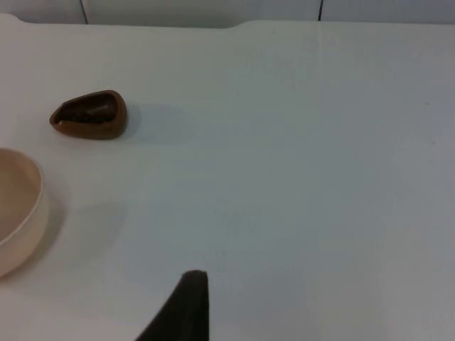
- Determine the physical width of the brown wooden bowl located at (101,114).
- 2.3 inches
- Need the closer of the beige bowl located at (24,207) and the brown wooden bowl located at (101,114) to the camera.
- The beige bowl
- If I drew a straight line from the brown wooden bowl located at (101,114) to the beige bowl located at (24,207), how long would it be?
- 6.2 inches
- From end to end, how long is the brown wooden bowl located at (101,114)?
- 3.6 inches
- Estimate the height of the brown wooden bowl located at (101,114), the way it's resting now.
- 1.2 inches
